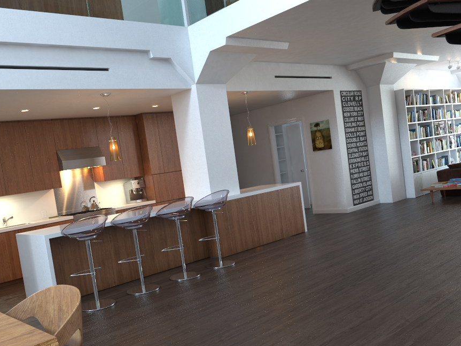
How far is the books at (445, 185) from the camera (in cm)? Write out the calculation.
Edge pixels: (433, 186), (457, 184)
Real span: about 48.4 cm
Apparent span = sqrt((457 - 433)^2 + (186 - 184)^2) = 24 px
Focal length: about 470 px
Depth = focal length * real span / apparent span = 470 * 48.4 / 24 = 947.8 cm
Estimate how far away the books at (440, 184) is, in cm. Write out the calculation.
Edge pixels: (430, 184), (447, 183)
Real span: about 35.7 cm
Apparent span = sqrt((447 - 430)^2 + (184 - 183)^2) = 17 px
Depth = focal length * real span / apparent span = 470 * 35.7 / 17 = 987.0 cm
